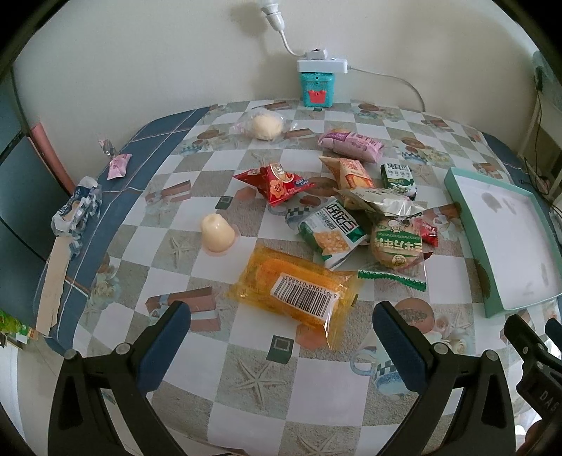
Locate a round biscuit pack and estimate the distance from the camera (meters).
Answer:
(395, 246), 0.175 meters

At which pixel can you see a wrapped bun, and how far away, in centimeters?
[265,127], 34.6 centimeters

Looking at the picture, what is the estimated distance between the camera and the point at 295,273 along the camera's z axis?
178 mm

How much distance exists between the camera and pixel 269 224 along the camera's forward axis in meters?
0.261

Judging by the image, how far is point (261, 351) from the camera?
17.9cm

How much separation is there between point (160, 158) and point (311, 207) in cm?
36.0

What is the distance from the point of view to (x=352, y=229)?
0.212 m

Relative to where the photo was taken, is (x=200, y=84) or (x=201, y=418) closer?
(x=201, y=418)

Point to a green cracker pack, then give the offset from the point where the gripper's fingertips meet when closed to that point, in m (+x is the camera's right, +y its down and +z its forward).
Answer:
[330, 233], offset (0.051, -0.042, 0.083)

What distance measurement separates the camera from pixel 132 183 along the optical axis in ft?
1.191

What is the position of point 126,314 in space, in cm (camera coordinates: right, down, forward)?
(-19.3, 9.3, 21.0)

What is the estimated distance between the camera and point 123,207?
323 millimetres

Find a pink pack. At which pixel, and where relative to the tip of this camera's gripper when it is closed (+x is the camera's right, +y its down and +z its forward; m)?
(351, 145), offset (0.109, -0.181, 0.162)

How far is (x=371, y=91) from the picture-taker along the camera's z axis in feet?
1.419

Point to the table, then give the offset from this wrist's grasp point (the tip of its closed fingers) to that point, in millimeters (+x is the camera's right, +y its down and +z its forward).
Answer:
[246,403], offset (-30, 111, 21)

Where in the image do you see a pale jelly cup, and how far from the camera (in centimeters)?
(218, 233), 22.9 centimeters

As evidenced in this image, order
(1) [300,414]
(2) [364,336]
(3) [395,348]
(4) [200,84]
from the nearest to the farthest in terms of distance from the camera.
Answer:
(3) [395,348] < (1) [300,414] < (2) [364,336] < (4) [200,84]

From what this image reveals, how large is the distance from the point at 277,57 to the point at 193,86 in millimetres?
266

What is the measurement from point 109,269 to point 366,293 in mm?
349

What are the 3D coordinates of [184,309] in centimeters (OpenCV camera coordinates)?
(-4.6, 3.3, 9.3)

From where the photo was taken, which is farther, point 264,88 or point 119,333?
point 264,88

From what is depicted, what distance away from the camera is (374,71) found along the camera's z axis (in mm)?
381

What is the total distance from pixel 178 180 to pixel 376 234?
1.060 feet
